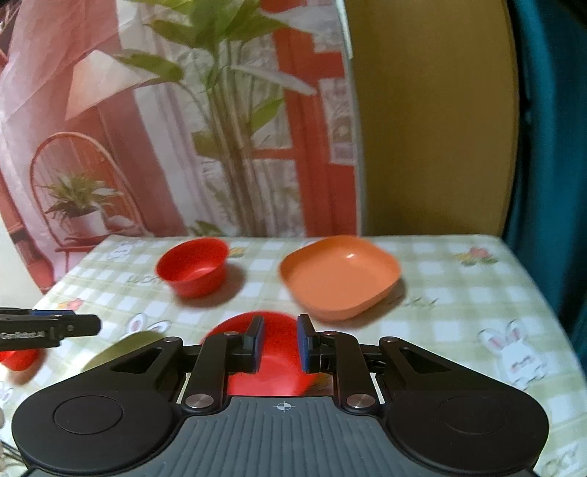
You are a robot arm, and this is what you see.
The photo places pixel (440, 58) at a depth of thirty centimetres.
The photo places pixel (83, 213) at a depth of sixty-three centimetres.
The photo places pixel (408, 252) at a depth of forty-two centimetres.
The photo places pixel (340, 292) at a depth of thirty-six centimetres.
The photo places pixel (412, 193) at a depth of forty-eight centimetres.
